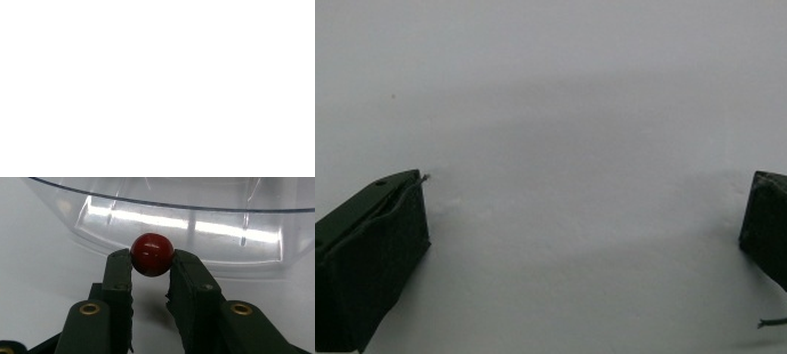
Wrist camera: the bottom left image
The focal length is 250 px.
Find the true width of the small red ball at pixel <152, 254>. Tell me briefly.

Probably around 1.5 centimetres.

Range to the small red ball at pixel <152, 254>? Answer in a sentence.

It's roughly 8.9 centimetres from the lens.

